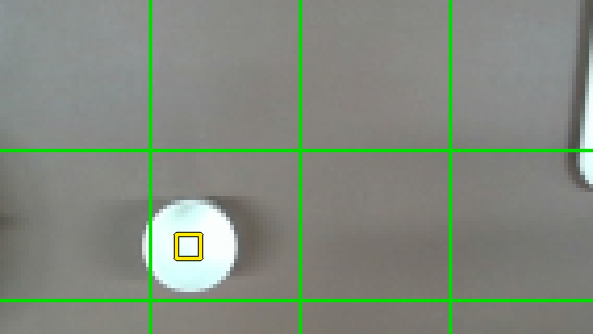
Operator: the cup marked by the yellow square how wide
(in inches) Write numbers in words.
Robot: Three inches.
